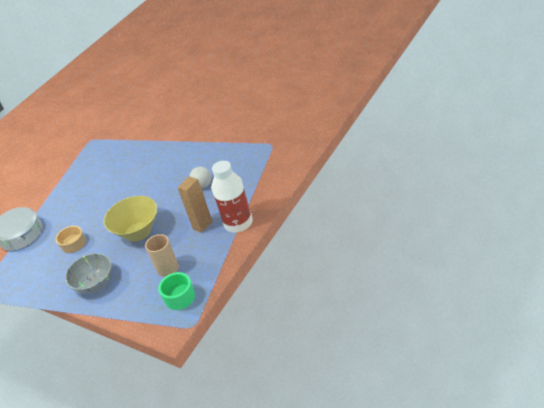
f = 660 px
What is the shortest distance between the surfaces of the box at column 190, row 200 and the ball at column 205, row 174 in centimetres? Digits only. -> 6.9
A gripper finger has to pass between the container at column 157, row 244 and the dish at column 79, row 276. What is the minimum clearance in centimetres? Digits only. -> 6.9
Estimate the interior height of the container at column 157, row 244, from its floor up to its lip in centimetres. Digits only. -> 5.4
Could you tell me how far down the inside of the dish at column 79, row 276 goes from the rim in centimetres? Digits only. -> 2.4
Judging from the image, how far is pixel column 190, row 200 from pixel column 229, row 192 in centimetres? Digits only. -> 7.0
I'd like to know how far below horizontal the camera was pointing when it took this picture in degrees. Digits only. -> 41
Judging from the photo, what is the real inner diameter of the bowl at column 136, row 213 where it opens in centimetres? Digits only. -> 9.2
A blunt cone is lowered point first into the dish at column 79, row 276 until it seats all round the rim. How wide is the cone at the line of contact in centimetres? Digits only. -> 7.4
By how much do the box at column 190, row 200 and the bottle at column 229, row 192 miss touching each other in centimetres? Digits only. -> 2.0
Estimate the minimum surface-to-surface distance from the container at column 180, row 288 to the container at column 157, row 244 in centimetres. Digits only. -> 2.8
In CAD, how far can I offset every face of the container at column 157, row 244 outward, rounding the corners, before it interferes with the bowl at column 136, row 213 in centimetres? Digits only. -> 4.9
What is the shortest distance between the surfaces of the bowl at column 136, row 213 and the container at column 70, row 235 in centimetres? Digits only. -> 5.3
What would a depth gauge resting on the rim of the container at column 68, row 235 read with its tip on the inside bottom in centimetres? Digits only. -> 1.8
